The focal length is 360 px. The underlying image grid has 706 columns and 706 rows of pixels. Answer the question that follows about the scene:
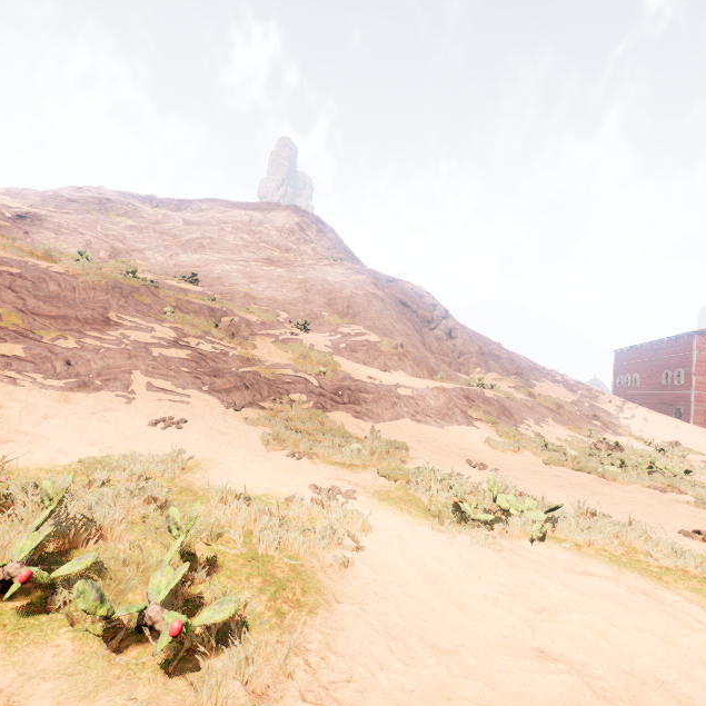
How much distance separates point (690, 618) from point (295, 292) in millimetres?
18052

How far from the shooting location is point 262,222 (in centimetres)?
3375

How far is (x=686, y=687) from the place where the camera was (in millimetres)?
1742

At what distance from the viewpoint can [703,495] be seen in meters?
6.70

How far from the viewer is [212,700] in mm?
1343

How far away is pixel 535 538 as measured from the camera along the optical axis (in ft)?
11.2

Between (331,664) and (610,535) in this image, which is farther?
(610,535)

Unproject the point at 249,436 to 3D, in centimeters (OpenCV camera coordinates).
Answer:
(-185, 149, 635)

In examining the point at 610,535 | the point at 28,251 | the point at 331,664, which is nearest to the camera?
the point at 331,664

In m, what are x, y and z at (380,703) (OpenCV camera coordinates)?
(0.11, 1.43, 1.45)

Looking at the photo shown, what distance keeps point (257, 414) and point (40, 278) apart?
6832mm

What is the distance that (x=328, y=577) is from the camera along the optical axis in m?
2.32

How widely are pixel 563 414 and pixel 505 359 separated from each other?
9.05m

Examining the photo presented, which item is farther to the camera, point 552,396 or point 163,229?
point 163,229

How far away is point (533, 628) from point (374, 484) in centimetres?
275

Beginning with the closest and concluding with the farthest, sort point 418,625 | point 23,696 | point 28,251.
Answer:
point 23,696, point 418,625, point 28,251

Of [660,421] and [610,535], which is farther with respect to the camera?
[660,421]

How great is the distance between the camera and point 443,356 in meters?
25.0

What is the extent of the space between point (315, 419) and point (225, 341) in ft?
14.6

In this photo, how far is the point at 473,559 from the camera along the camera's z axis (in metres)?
2.83

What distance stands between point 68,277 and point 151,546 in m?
10.2

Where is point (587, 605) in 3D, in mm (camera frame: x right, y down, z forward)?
(1568, 1687, 2379)

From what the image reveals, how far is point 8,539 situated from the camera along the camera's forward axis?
2.14 m
